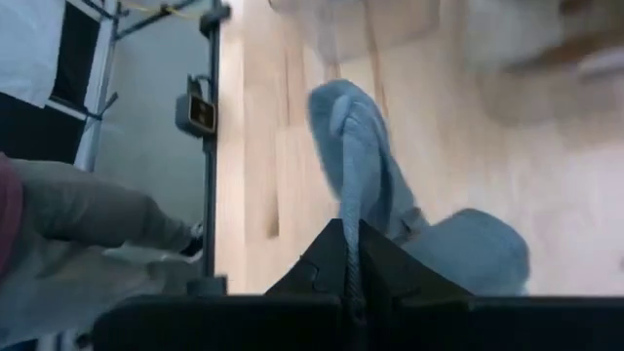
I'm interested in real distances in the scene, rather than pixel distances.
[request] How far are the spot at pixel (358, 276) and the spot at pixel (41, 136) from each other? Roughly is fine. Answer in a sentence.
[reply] The distance separating the spot at pixel (358, 276) and the spot at pixel (41, 136) is roughly 2.13 m.
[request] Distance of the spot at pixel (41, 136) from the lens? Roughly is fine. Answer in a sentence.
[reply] The spot at pixel (41, 136) lies at roughly 1.63 m from the camera.
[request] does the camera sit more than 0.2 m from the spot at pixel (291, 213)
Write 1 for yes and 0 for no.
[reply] 1
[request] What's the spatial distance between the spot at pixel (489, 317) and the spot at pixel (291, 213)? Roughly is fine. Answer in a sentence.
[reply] The actual distance between the spot at pixel (489, 317) and the spot at pixel (291, 213) is close to 0.33 m.
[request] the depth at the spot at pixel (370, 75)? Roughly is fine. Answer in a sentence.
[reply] From where the picture was taken, the spot at pixel (370, 75) is about 0.36 m away.
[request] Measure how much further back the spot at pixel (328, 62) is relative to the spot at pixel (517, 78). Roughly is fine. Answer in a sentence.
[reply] The front-to-back separation from the spot at pixel (517, 78) back to the spot at pixel (328, 62) is 0.10 m.
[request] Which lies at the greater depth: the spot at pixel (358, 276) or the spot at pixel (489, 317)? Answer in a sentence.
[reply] In this photo, of the spot at pixel (358, 276) and the spot at pixel (489, 317), the more distant one is the spot at pixel (358, 276).
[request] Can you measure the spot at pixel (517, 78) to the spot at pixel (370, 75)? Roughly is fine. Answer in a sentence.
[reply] The estimated distance from the spot at pixel (370, 75) to the spot at pixel (517, 78) is 0.15 m.
